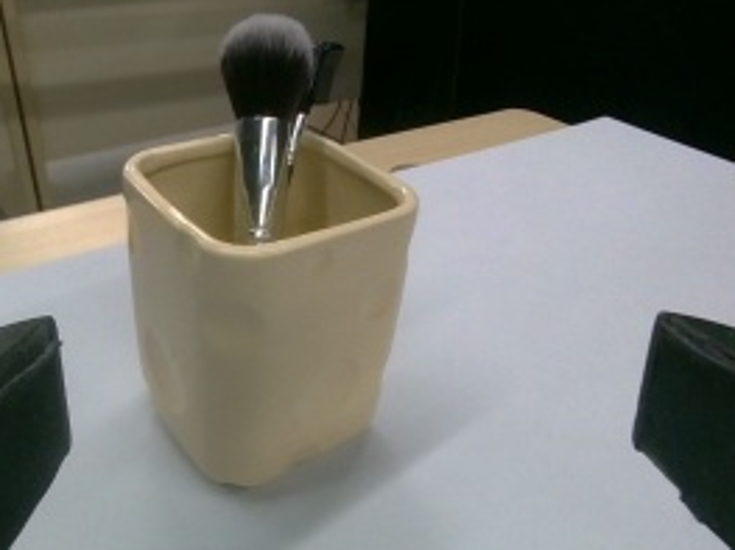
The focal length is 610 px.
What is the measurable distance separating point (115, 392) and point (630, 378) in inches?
9.73

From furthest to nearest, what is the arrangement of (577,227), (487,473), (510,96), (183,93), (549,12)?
(183,93) > (510,96) > (549,12) > (577,227) > (487,473)

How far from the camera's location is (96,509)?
0.677 ft

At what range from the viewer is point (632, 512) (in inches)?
9.68

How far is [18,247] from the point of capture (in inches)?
14.60

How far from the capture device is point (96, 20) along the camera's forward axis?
1.278 meters

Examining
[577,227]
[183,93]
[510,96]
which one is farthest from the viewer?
[183,93]

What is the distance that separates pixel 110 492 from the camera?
0.698 ft

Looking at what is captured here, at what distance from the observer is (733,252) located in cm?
44.5

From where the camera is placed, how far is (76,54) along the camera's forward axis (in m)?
1.283

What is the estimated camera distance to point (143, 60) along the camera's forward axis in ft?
4.588

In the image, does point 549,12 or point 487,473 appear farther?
point 549,12

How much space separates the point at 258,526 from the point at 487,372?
0.140 metres

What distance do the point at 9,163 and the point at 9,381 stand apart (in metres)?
1.442

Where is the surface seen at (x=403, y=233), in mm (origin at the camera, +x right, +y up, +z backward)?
(11, 13, -199)

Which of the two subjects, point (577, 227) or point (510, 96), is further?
point (510, 96)

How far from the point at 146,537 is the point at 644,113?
117.3 cm

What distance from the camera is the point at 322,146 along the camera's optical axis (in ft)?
0.767

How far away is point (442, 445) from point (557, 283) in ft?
0.527

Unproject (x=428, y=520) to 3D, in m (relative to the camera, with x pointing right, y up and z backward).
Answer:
(0.022, -0.092, -0.227)

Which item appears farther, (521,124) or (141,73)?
(141,73)

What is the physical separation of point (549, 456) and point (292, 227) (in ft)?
0.476

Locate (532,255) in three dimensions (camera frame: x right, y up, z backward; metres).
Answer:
(0.104, 0.012, -0.406)
